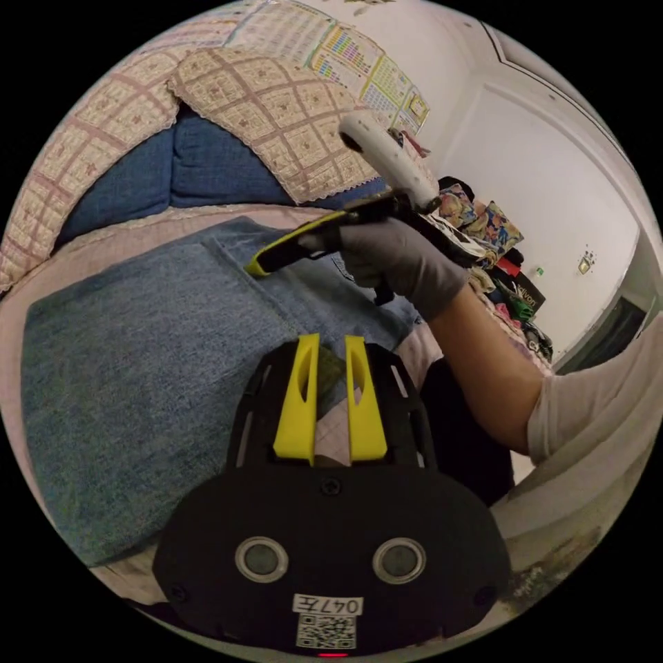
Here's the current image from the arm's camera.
Prompt: Range to the spot at (264, 234)? Use a full sentence.
Response: The camera sees the spot at (264, 234) at a depth of 42.0cm.

Prompt: Next: the spot at (218, 407) or the spot at (199, 316), which is closer to the camera? Use a full sentence.
Response: Of the spot at (199, 316) and the spot at (218, 407), the one nearer the lens is the spot at (218, 407).

Prompt: Taking 50cm as the threshold, is the spot at (293, 189) beyond it from the camera?
Response: Yes.

